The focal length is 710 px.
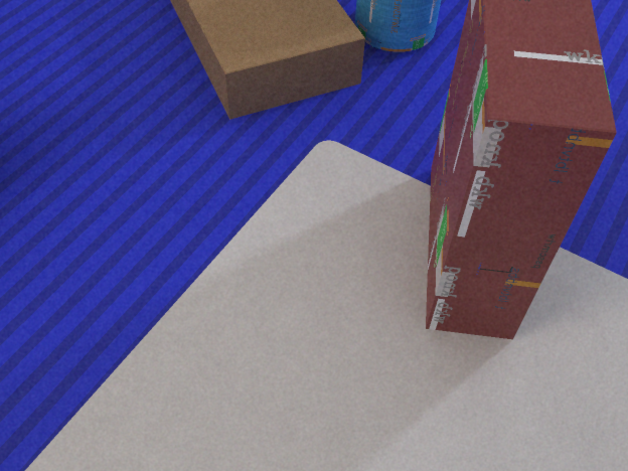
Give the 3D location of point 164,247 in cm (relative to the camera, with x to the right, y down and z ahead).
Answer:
(-11.6, 0.9, 54.9)

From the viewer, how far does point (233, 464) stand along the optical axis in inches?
17.72

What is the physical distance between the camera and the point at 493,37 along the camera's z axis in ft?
1.249

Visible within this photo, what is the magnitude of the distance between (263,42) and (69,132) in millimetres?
187

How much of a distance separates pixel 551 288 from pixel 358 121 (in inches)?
8.77

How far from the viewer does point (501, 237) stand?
1.362 ft

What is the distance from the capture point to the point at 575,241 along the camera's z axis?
1.840 feet

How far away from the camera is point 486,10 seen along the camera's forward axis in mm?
395

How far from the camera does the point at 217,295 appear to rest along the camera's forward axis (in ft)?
1.718

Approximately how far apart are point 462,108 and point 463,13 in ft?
1.107

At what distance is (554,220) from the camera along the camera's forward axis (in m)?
0.398

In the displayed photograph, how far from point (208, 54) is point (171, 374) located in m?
0.296

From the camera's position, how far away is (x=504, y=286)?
0.455 m

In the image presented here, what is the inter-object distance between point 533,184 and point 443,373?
0.169 metres

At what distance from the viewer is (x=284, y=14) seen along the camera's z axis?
640mm

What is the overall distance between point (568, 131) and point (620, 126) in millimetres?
337

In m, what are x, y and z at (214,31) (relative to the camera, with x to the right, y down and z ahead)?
(-0.088, -0.181, 0.623)

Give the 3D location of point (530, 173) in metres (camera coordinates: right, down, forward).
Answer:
(0.113, -0.032, 0.370)
